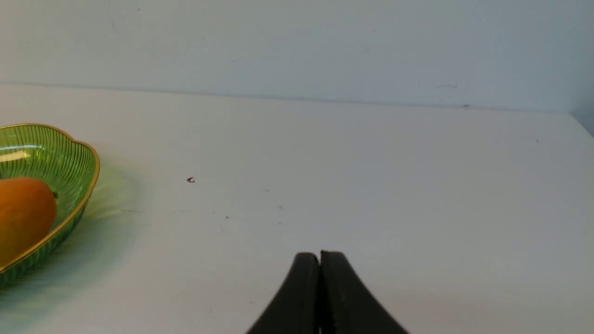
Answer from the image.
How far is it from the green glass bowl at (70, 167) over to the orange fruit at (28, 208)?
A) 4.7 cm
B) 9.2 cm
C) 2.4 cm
B)
